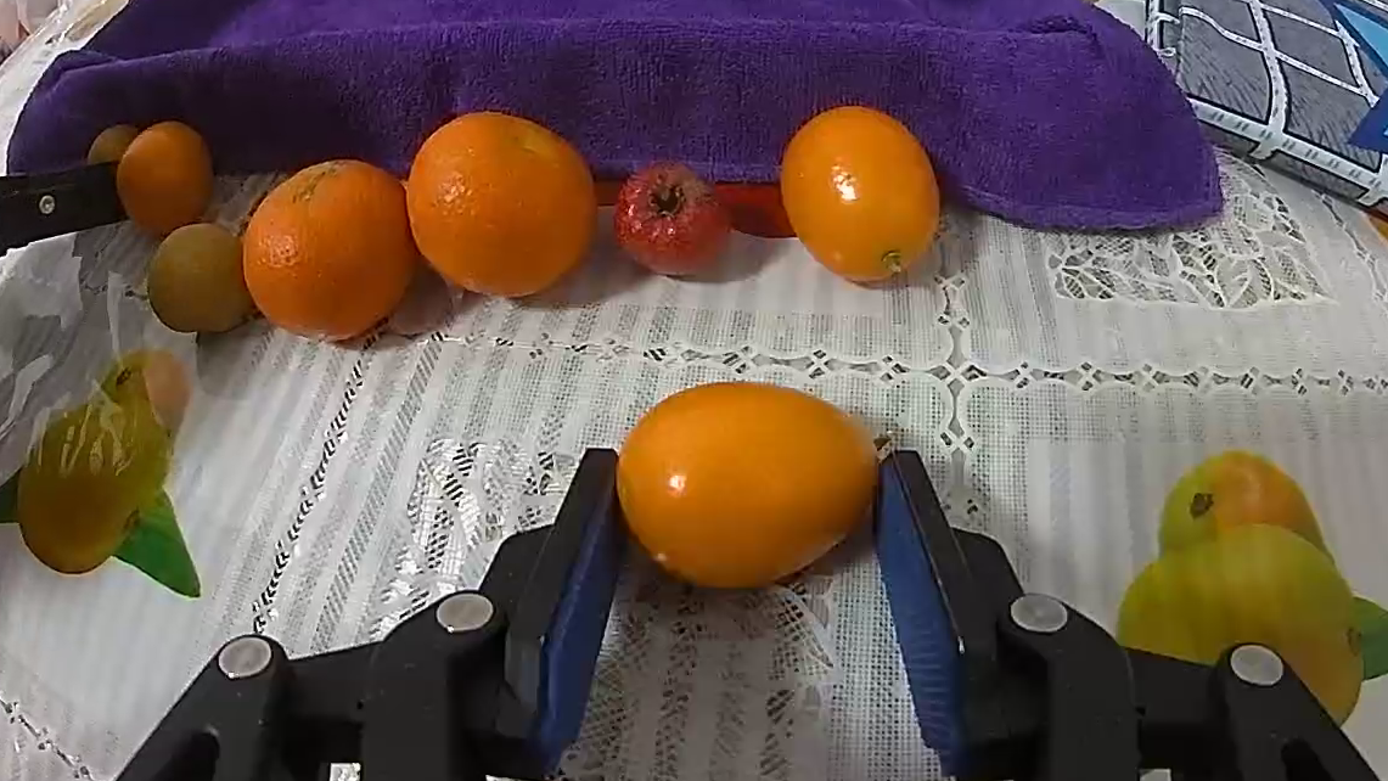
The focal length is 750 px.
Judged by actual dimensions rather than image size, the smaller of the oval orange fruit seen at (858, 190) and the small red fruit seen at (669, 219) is the small red fruit.
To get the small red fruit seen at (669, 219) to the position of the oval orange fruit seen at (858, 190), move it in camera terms 4 centimetres to the right, 1 centimetre up and 0 centimetres back.
